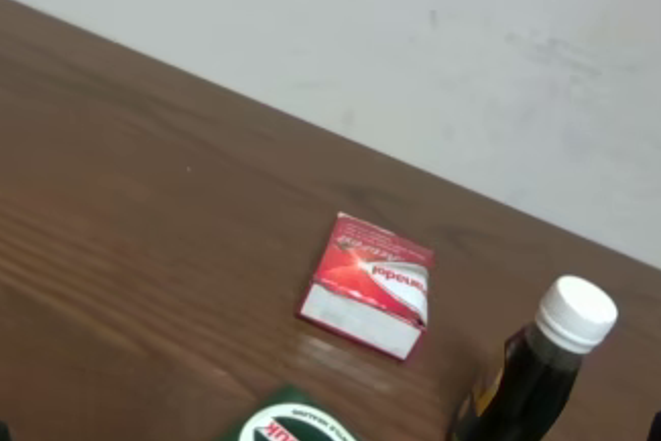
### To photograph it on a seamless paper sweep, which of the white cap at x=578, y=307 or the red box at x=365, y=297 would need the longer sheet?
The red box

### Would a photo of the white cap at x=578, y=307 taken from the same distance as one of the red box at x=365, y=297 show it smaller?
Yes

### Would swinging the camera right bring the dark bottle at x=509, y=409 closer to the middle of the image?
Yes

